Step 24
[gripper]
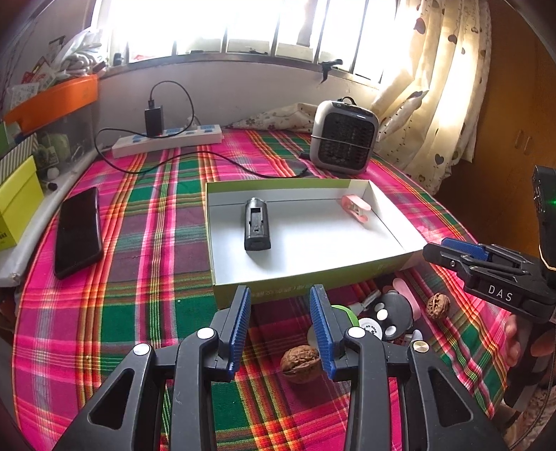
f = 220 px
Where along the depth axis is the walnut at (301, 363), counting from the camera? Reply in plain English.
About 4.8 inches from the camera.

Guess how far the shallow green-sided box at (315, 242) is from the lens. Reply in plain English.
Roughly 9.5 inches.

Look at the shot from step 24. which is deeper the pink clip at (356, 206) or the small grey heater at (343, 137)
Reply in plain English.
The small grey heater is the farther one.

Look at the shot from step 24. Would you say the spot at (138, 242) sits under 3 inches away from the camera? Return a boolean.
False

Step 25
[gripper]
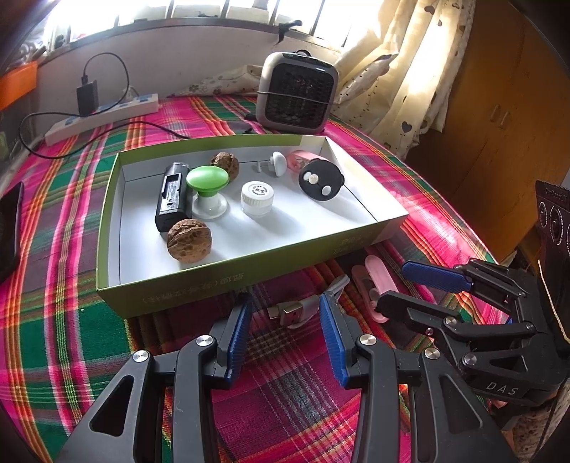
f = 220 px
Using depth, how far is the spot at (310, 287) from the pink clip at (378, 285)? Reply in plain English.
Roughly 1.8 inches.

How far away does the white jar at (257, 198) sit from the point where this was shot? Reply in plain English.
Around 6.5 inches.

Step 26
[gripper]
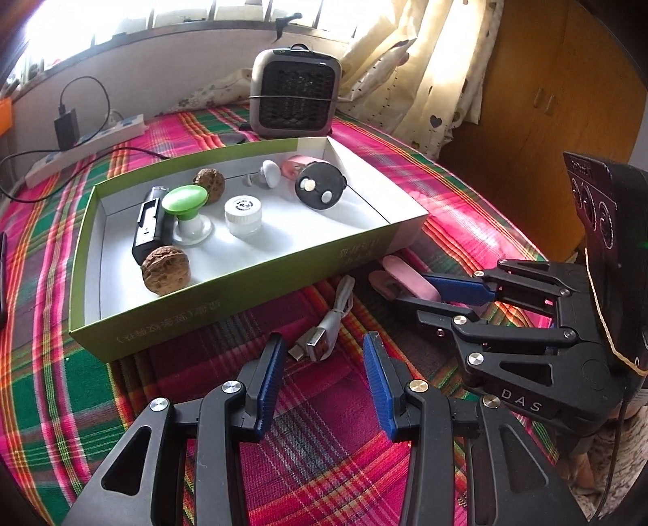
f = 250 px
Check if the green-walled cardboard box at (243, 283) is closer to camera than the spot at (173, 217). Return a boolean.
True

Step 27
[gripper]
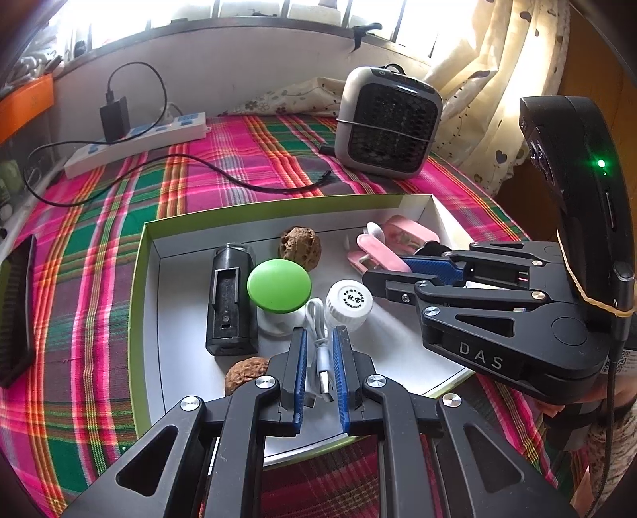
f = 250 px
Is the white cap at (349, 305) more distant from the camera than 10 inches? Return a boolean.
False

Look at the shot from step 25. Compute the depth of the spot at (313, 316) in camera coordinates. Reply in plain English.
The depth is 5.4 inches.

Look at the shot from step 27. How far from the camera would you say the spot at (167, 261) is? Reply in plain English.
The spot at (167, 261) sits about 6.0 inches away.

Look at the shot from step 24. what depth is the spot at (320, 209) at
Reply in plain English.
Looks like 11.5 inches.

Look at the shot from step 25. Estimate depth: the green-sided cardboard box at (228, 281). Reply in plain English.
It's 4.7 inches away.

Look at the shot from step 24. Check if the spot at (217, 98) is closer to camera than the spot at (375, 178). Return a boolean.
False

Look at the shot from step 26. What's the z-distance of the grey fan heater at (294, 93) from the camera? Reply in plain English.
It's roughly 10.1 inches from the lens.

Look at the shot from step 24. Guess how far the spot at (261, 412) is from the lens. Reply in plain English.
I'd estimate 4.2 inches.

